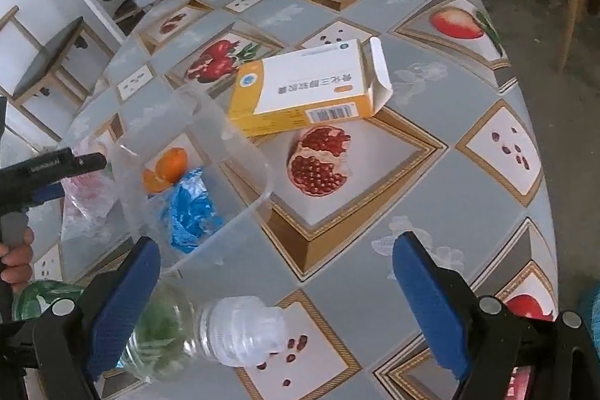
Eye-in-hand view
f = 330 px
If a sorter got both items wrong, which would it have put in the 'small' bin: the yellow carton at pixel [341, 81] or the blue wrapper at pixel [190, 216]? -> The yellow carton.
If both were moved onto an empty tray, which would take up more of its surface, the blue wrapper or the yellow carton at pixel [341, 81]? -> The yellow carton.
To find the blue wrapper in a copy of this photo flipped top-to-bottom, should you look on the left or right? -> Left.
